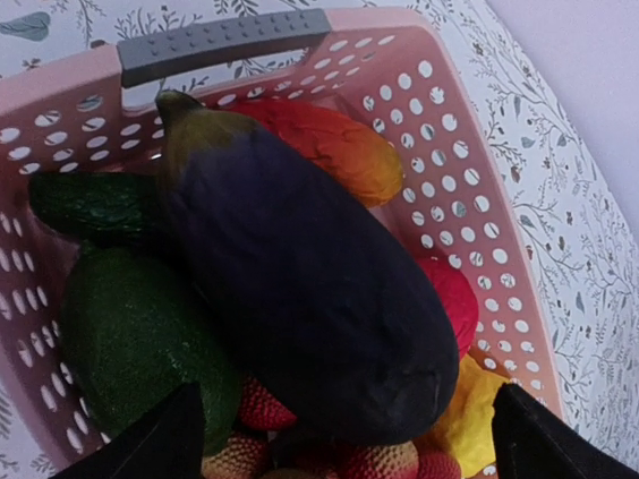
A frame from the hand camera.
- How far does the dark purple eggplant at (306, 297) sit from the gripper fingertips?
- 3 cm
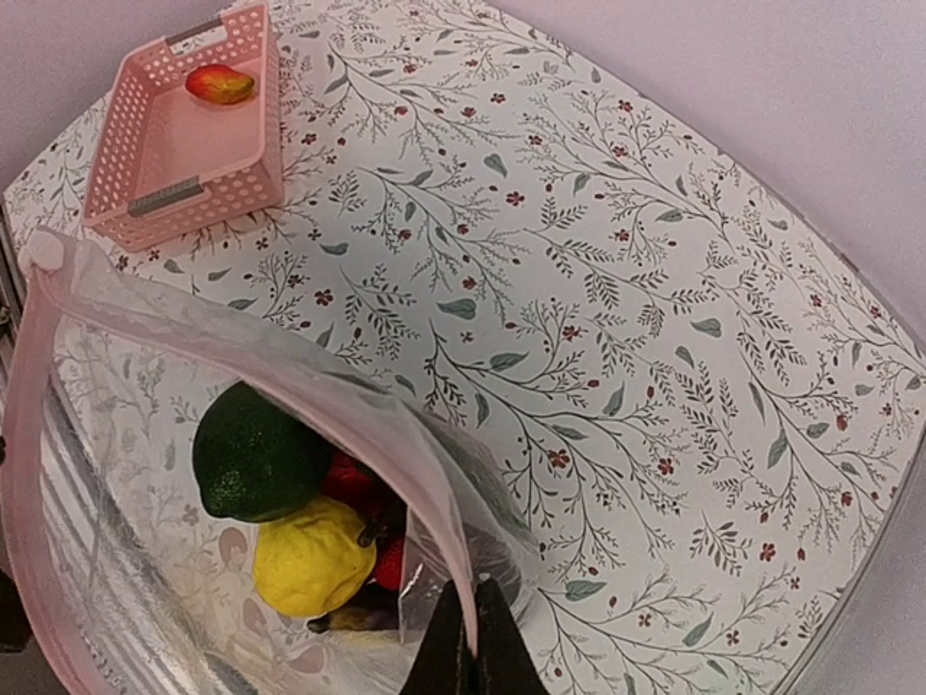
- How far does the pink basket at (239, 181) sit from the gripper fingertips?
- 42 cm
